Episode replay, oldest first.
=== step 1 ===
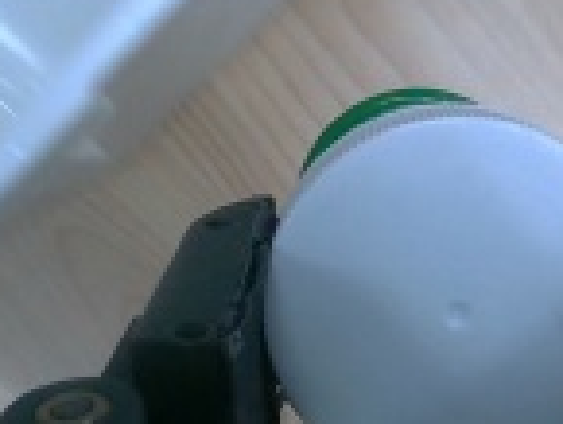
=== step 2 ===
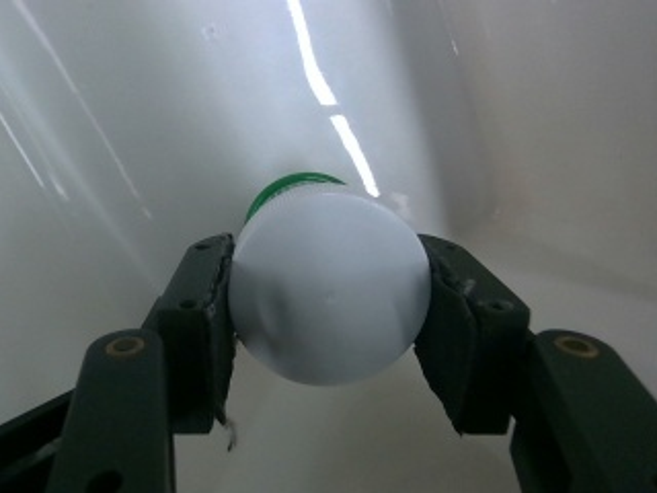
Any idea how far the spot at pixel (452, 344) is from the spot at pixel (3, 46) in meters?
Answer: ~0.156 meters.
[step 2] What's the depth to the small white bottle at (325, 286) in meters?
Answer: ~0.086 meters.
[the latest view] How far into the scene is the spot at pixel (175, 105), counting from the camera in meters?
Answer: ~0.146 meters.
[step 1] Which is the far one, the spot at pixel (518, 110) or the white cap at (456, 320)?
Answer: The spot at pixel (518, 110).
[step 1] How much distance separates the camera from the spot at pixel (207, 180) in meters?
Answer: ~0.266 meters.
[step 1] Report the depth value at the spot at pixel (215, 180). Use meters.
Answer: ~0.266 meters.
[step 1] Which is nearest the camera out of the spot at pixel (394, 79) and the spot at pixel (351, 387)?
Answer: The spot at pixel (351, 387).
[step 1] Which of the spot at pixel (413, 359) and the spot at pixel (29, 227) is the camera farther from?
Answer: The spot at pixel (29, 227).
